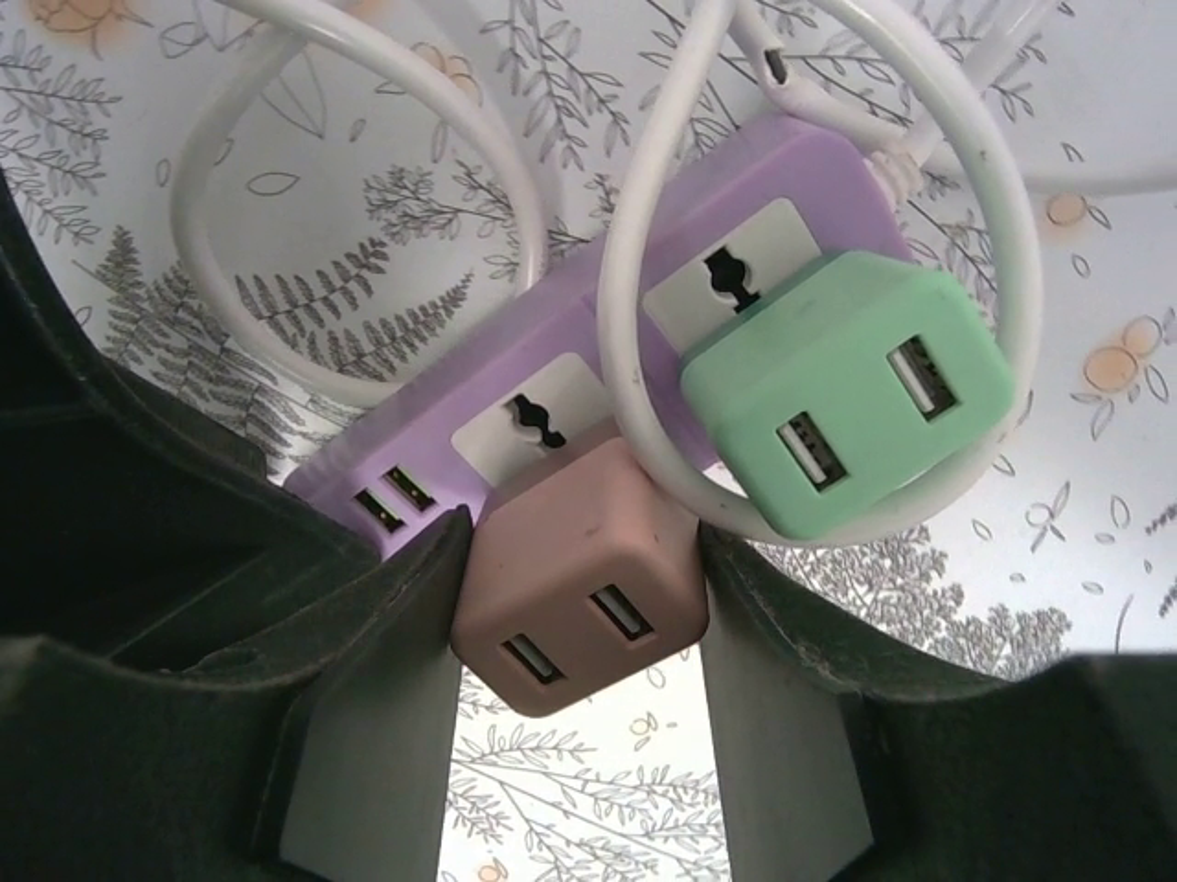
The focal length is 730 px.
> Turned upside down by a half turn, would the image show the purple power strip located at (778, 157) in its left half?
yes
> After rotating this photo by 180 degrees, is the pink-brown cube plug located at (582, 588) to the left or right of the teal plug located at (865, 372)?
right
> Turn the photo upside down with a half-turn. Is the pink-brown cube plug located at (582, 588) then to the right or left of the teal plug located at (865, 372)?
right
